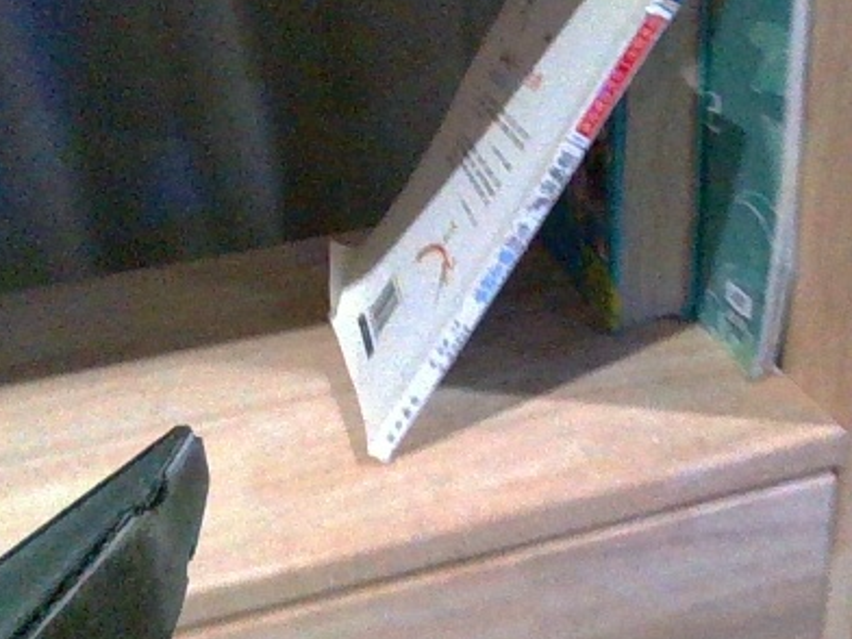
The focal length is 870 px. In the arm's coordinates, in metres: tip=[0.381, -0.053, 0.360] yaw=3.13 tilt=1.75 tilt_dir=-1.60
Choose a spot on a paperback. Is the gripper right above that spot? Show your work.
Paperback: pixel (503, 185)
Where the gripper would land: below the picture
Offset right in the picture: about 0.002 m
Offset up in the picture: about 0.231 m
Picture right, in the arm's axes = (cos(yaw), sin(yaw)) = (cos(3.13), sin(3.13)) = (-1.000, 0.012)
Picture up, in the arm's axes = (-sin(yaw), cos(yaw)) = (-0.012, -1.000)
Move = offset right * picture right + offset up * picture up = 0.002 * (-1.000, 0.012) + 0.231 * (-0.012, -1.000) = (-0.005, -0.231) m
New position = tip + move = (0.381, -0.053) + (-0.005, -0.231) = (0.376, -0.284) m
Distance to move = sqrt((-0.005)^2 + (-0.231)^2) = 0.231 m
Lined up (within 0.02 m)? 0.231 >= 0.02, so no
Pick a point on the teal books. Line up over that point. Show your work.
Teal books: pixel (755, 140)
Where the gripper would land: below the picture
Offset right in the picture: about 0.101 m
Offset up in the picture: about 0.245 m
Picture right, in the arm's axes = (cos(yaw), sin(yaw)) = (cos(3.13), sin(3.13)) = (-1.000, 0.012)
Picture up, in the arm's axes = (-sin(yaw), cos(yaw)) = (-0.012, -1.000)
Move = offset right * picture right + offset up * picture up = 0.101 * (-1.000, 0.012) + 0.245 * (-0.012, -1.000) = (-0.104, -0.244) m
New position = tip + move = (0.381, -0.053) + (-0.104, -0.244) = (0.277, -0.297) m
Distance to move = sqrt((-0.104)^2 + (-0.244)^2) = 0.265 m
Lined up to begin with (within 0.02 m)? 0.265 >= 0.02, so no
